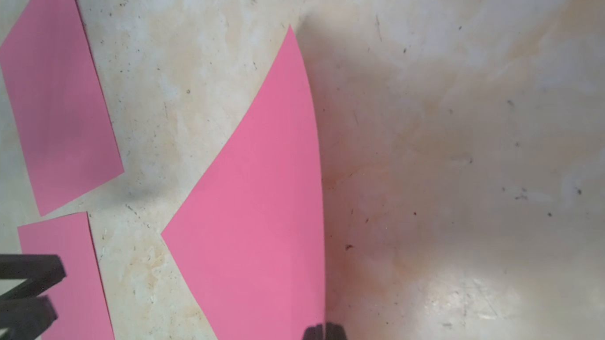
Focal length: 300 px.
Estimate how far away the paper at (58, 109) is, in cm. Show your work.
Physical size ~ 18.7 cm
Edges: (29, 2), (82, 194)
Size in the image = sqrt((82 - 29)**2 + (194 - 2)**2) = 199 px
Depth = focal length * physical size / size in the image = 300 * 18.7 / 199 = 28.2 cm
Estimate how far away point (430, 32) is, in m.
0.13
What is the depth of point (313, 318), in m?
0.17
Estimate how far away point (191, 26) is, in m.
0.20
